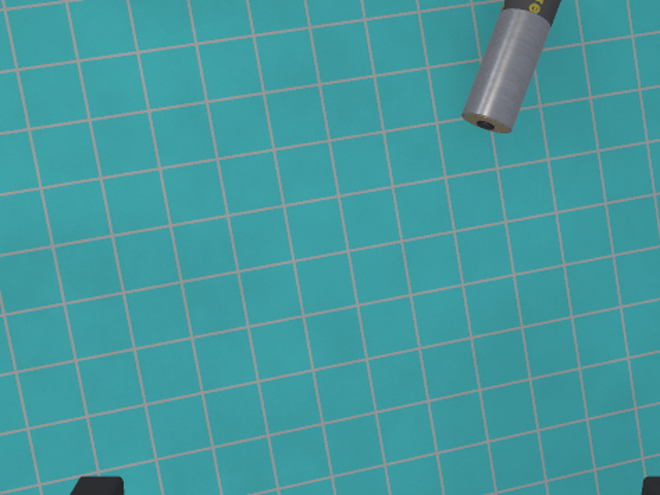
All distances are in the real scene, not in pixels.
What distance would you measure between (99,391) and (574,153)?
218mm

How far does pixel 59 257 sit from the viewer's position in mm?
272

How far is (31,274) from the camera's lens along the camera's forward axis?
271 millimetres

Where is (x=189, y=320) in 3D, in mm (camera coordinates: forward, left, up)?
(280, 56, -29)

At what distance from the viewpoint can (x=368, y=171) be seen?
287 mm

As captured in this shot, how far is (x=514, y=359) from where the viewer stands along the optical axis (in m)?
0.30

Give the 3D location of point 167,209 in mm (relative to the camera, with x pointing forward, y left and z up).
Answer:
(277, 64, 15)

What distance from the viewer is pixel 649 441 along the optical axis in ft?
1.02

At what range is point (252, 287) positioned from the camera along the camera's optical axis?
28.3 centimetres

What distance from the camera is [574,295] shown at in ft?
0.99

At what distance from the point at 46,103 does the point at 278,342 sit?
0.13 m

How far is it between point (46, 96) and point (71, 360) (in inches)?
4.03

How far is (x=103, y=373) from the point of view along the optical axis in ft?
0.91

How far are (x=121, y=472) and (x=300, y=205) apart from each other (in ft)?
0.42
